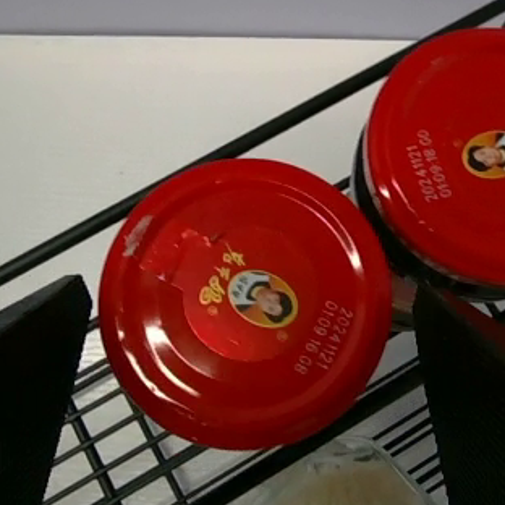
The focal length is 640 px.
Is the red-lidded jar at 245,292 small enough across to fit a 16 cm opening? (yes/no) yes
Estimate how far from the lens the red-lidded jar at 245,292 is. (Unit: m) approx. 0.139 m
